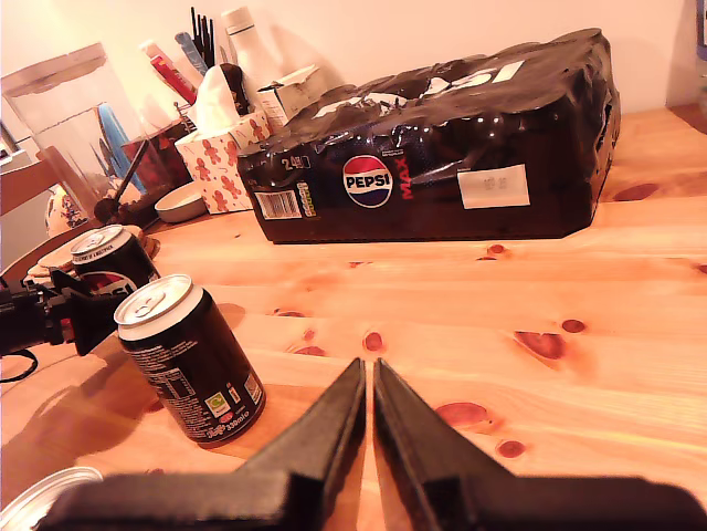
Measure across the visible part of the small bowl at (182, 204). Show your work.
True size ≈ 7.7 cm
Edges: (159, 214), (201, 196)
Size in pixels = √((201 - 159)² + (214 - 196)²) = 46 px
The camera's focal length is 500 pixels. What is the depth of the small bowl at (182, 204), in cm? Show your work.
Depth = focal length × true size / size in pixels = 500 × 7.7 / 46 = 83.7 cm
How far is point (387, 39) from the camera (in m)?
0.723
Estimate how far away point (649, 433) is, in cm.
26.8
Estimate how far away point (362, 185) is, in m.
0.521
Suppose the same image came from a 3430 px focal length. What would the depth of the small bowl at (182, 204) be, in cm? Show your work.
Depth = focal length × true size / size in pixels = 3430 × 7.7 / 46 = 574.2 cm
